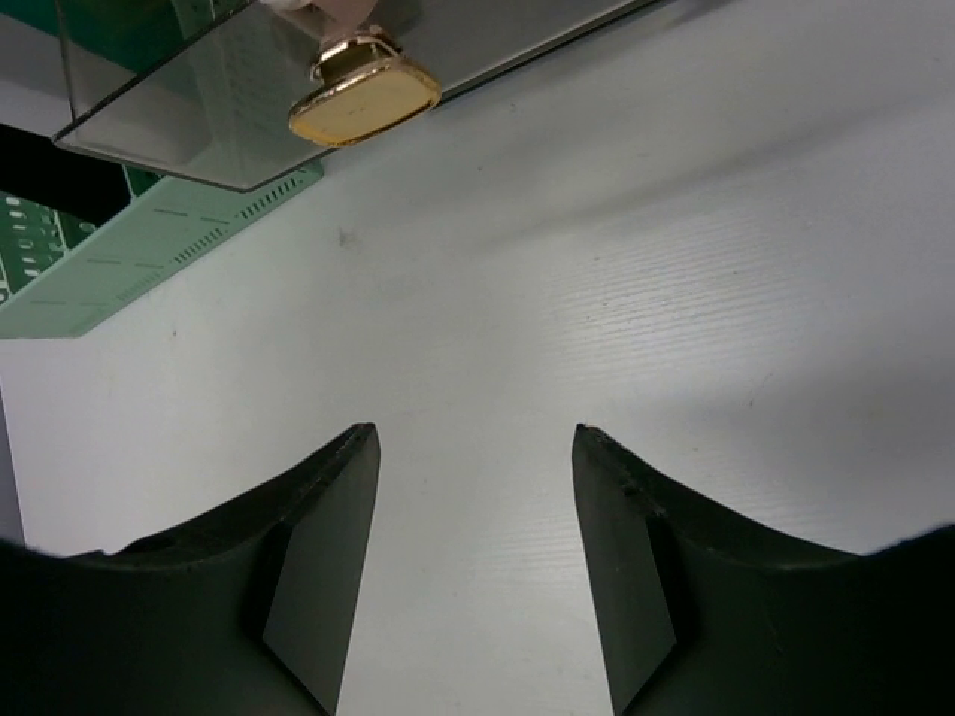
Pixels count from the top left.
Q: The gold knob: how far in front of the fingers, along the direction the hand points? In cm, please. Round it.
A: 6 cm.
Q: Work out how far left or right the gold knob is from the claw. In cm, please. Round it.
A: Left 3 cm.
